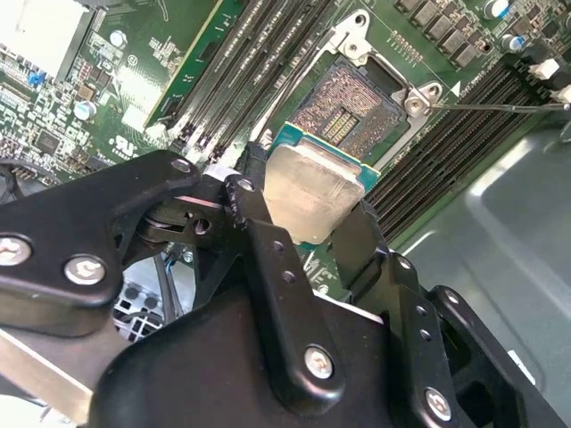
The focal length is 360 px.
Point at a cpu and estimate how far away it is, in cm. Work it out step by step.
Location: (313, 187)
Edges: (266, 167), (348, 213)
Size in pixels = sqrt((348 - 266)**2 + (213 - 167)**2) = 94 px
Real size ~ 4.0 cm
Distance = focal length * real size / size in pixels = 360 * 4.0 / 94 = 15.3 cm
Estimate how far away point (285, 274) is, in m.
0.079
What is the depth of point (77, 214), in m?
0.070
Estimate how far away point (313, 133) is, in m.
0.203
